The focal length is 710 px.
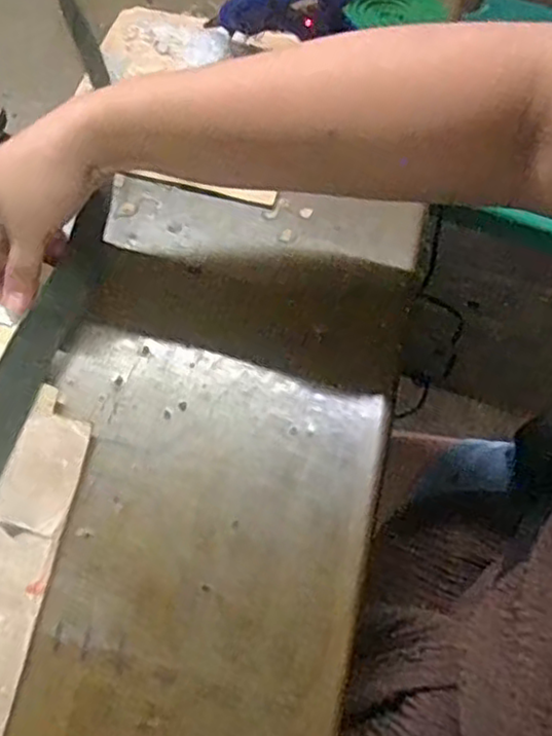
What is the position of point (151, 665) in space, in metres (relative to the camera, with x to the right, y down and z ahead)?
(-0.062, 0.142, 0.357)

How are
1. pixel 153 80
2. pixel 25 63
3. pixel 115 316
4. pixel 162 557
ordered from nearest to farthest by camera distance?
pixel 153 80
pixel 162 557
pixel 115 316
pixel 25 63

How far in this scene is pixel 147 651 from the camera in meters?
0.36

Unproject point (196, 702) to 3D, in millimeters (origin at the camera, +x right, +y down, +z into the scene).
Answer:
(-39, 156, 353)

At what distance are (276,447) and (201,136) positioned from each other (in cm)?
17.4

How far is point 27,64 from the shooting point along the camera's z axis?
0.50m

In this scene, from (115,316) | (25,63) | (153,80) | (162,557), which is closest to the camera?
(153,80)

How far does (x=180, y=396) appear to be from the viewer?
1.336 ft

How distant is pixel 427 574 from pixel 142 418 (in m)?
0.20

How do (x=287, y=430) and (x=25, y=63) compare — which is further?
(x=25, y=63)

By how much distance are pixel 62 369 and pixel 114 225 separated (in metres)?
0.11

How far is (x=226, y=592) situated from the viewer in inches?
14.67

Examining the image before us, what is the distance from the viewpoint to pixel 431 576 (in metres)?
0.47

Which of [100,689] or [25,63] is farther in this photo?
[25,63]

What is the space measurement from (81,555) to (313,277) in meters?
0.21

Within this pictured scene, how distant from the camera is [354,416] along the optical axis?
41.1 cm

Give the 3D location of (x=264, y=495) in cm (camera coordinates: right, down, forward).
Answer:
(-0.8, 6.7, 39.2)

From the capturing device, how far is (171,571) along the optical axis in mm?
374

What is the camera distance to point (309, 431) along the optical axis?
40.7 centimetres

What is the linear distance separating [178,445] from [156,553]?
58 mm

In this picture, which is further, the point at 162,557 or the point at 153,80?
the point at 162,557

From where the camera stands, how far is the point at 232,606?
370mm

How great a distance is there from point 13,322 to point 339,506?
208mm
